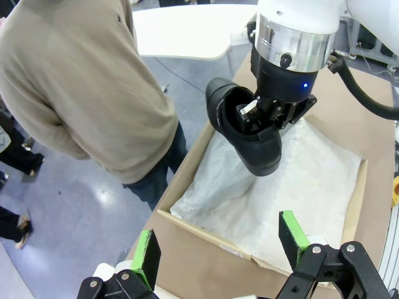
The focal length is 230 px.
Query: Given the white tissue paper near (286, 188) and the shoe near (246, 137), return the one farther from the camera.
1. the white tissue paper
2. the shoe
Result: 1. the white tissue paper
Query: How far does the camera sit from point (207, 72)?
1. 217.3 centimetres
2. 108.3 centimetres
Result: 1. 217.3 centimetres
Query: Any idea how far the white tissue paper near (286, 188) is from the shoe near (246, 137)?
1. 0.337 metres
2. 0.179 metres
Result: 2. 0.179 metres
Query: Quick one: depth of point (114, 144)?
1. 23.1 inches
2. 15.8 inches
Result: 1. 23.1 inches
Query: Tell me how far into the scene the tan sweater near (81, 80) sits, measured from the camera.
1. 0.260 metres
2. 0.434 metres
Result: 2. 0.434 metres
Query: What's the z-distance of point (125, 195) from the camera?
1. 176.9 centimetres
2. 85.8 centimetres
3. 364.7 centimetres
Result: 1. 176.9 centimetres
